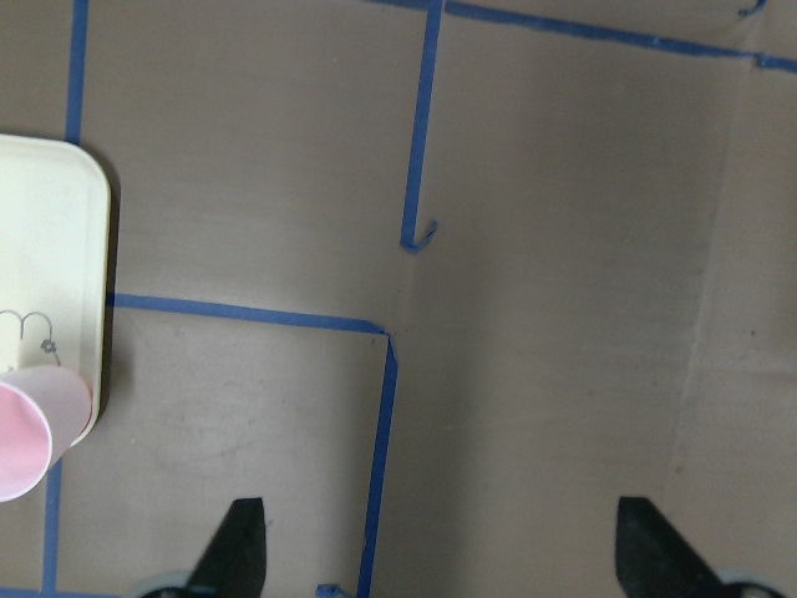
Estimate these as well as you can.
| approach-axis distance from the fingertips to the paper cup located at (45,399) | 7.5 in |
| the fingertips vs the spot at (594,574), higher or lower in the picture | higher |
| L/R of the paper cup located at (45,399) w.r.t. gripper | left |
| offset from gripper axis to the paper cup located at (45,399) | left 9.2 in, then down 1.0 in |
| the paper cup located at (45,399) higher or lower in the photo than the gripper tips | higher |
